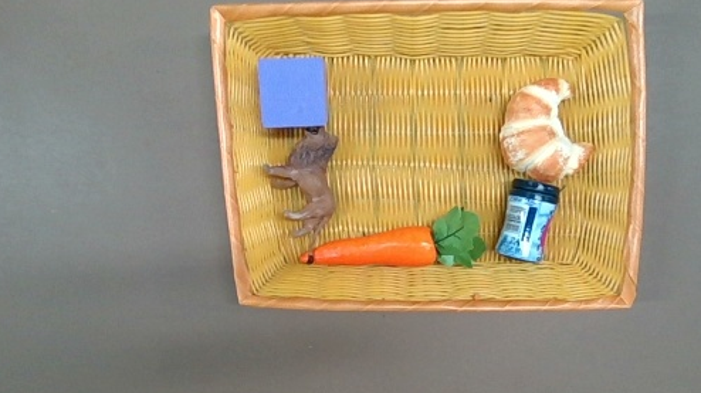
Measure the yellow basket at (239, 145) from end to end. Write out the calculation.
Real size ≈ 39.4 cm
Edges: (222, 157), (645, 152)
Apparent size = sqrt((645 - 222)^2 + (157 - 152)^2) = 423 px
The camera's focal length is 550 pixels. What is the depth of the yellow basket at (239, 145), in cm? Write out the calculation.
Depth = focal length * real size / apparent size = 550 * 39.4 / 423 = 51.2 cm
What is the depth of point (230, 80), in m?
0.51
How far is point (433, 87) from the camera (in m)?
0.56
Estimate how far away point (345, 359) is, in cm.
61.7
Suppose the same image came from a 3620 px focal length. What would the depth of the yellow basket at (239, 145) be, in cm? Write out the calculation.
Depth = focal length * real size / apparent size = 3620 * 39.4 / 423 = 337.2 cm
